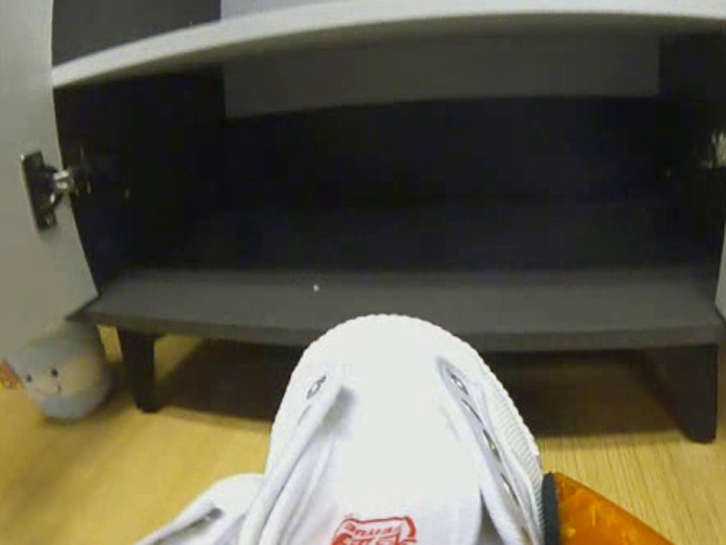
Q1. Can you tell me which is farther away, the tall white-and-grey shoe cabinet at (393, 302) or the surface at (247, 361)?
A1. The surface at (247, 361).

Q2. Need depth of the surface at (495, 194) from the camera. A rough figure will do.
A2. About 53 cm.

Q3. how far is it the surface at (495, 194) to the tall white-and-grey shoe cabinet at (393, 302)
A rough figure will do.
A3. About 26 cm.

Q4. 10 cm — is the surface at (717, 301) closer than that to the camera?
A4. No.

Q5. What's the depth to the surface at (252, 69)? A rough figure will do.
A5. About 57 cm.

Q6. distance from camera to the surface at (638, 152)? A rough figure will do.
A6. About 47 cm.

